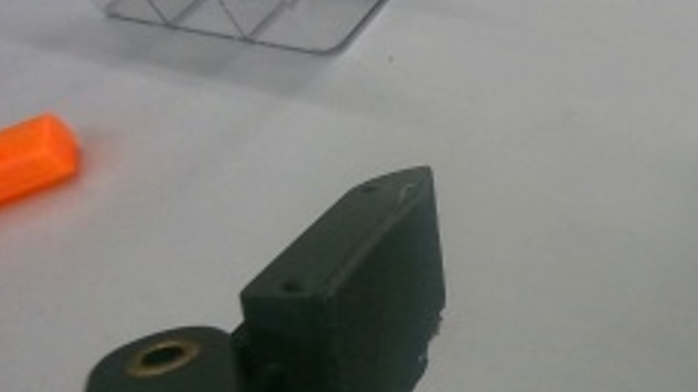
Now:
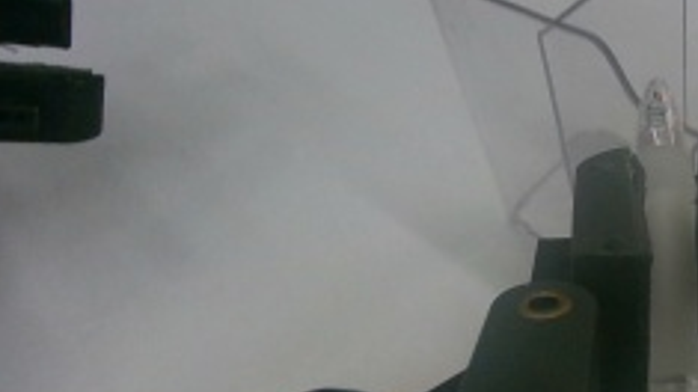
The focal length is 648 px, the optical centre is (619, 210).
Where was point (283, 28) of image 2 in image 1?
out of view
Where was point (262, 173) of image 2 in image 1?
out of view
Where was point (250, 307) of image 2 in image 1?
out of view
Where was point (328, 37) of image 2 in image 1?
out of view
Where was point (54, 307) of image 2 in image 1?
out of view
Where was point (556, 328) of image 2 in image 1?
on the gripper
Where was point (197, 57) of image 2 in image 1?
out of view
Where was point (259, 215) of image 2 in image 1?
out of view
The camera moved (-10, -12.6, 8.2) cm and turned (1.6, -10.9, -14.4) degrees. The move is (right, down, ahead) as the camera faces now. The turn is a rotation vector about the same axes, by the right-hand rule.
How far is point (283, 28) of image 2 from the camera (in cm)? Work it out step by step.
Same point in image 1: out of view, so can't triangulate
Depth ~ 33.5 cm
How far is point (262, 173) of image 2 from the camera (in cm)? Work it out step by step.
Same point in image 1: out of view, so can't triangulate
Depth ~ 26.5 cm
